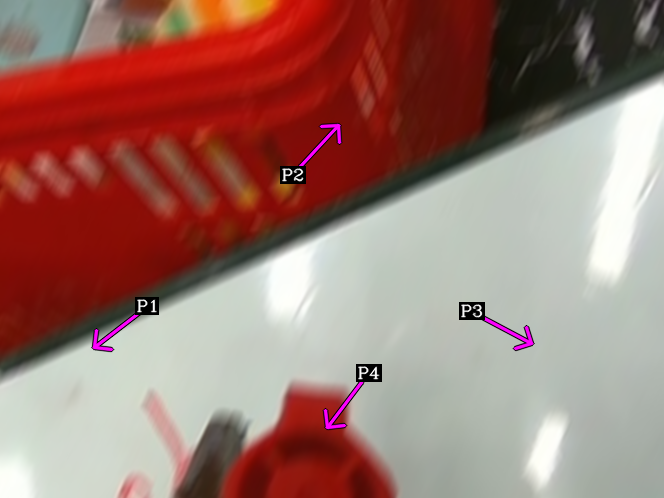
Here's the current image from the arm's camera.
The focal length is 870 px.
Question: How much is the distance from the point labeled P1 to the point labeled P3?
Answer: Taking depth into account, the point labeled P1 and the point labeled P3 are 11.4 cm apart.

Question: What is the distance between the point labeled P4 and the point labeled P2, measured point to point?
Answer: The segment joining the point labeled P4 and the point labeled P2 has a length of 17.5 cm.

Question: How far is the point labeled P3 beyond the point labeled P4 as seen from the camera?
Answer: Along the optical axis, the point labeled P3 is offset behind the point labeled P4 by 12.3 cm.

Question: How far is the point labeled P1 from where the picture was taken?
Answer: From where the picture was taken, the point labeled P1 is about 23.1 cm away.

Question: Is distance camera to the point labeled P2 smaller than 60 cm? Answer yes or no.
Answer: Yes.

